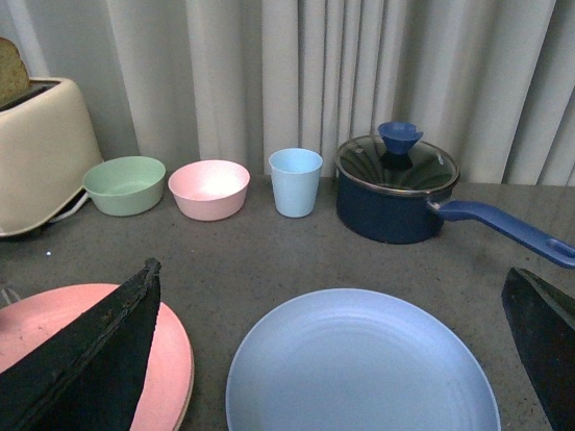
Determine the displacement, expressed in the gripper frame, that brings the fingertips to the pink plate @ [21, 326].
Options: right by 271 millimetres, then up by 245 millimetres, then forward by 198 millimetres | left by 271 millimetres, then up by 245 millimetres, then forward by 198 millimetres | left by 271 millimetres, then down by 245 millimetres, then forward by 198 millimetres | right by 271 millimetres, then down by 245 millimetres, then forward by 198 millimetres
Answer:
left by 271 millimetres, then down by 245 millimetres, then forward by 198 millimetres
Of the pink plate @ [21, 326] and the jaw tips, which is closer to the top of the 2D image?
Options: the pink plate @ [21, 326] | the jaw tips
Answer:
the jaw tips
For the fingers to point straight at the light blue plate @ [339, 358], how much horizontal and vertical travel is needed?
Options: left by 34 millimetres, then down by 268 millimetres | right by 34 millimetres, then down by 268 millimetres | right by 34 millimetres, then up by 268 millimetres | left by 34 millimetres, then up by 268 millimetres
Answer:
right by 34 millimetres, then down by 268 millimetres
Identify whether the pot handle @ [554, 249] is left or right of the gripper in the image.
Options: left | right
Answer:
right
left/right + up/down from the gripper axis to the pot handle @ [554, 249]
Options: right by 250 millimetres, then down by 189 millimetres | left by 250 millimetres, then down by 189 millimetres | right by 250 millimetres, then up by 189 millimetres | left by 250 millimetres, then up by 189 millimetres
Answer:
right by 250 millimetres, then down by 189 millimetres
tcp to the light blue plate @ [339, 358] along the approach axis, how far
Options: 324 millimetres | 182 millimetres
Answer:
182 millimetres
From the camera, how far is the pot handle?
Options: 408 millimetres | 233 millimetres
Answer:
408 millimetres
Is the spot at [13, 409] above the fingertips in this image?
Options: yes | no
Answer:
no
